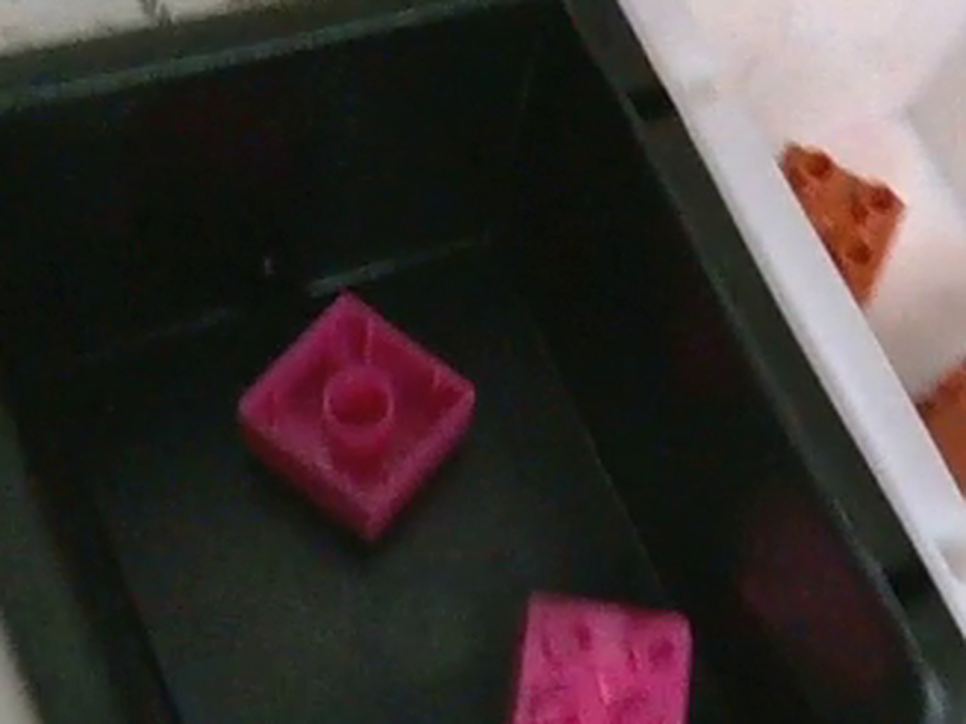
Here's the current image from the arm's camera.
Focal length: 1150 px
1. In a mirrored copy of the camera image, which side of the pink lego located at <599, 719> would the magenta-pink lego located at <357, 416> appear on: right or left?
right
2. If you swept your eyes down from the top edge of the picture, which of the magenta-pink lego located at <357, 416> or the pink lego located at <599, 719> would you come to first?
the magenta-pink lego
